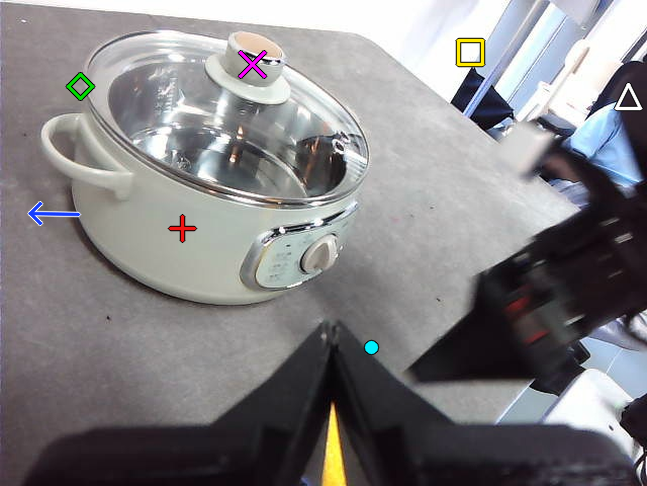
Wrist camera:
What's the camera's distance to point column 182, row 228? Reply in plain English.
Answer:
It's about 32.8 centimeters away.
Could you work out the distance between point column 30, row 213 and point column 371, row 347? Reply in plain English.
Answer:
approx 33.2 centimeters
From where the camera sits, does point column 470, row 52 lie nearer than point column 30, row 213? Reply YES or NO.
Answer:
NO
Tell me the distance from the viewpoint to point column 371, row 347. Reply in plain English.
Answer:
Close to 45.1 centimeters.
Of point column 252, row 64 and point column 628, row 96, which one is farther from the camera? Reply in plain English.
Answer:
Point column 252, row 64 sits farther back.
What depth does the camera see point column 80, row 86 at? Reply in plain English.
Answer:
Depth: 55.3 centimeters.
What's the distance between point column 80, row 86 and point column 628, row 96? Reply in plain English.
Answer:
Roughly 56.3 centimeters in a straight line.
